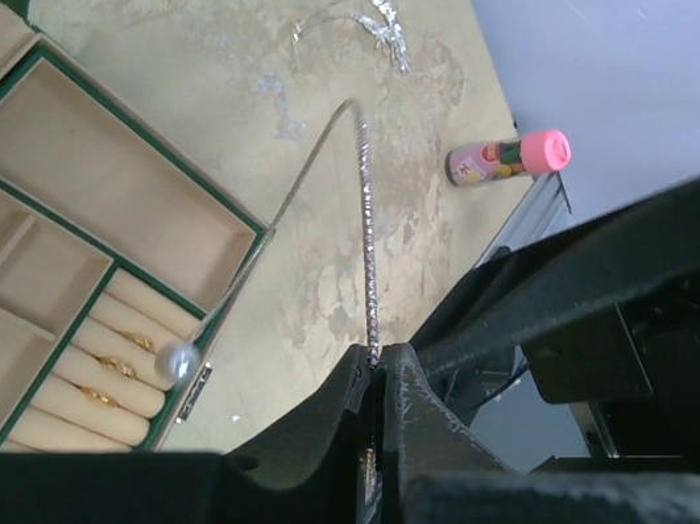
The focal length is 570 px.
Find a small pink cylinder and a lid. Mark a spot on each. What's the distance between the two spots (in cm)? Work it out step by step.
Small pink cylinder: pixel (489, 162), depth ~ 59.6 cm
Lid: pixel (543, 146), depth ~ 55.7 cm
Difference in the image plane ~ 4.9 cm
Depth difference = 59.6 - 55.7 = 3.9 cm
Total distance = sqrt(difference in the image plane**2 + depth difference**2) = sqrt(4.9**2 + 3.9**2) = 6.3 cm
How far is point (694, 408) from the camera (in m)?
0.172
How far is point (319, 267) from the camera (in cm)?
48.2
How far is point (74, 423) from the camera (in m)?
0.280
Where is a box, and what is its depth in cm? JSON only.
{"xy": [50, 248], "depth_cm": 28.1}
